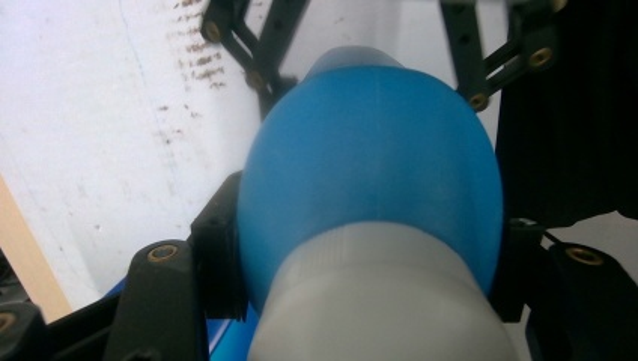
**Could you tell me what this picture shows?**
A close-up of a rounded blue object with a whitish end held between black gripper jaws, above a white surface with brown marks.

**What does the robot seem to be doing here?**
Gripping a rounded plastic object

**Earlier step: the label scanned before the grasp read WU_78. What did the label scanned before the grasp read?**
WU_78

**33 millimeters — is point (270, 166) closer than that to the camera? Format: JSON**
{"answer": false}

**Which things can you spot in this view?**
Blue and whitish rounded object, black gripper parts, marked white surface, dark fabric-like area

